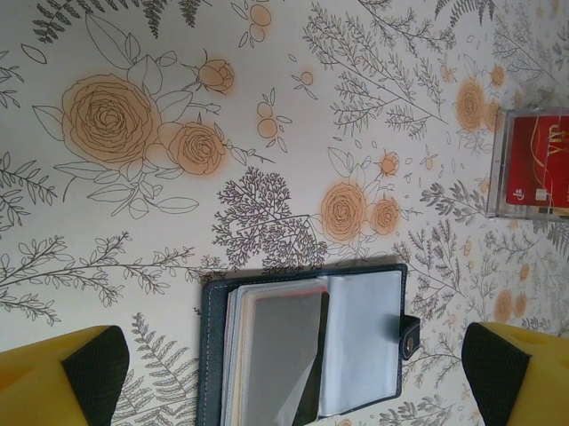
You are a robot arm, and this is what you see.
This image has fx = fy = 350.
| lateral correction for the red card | Right |
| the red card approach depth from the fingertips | 23.9 centimetres |
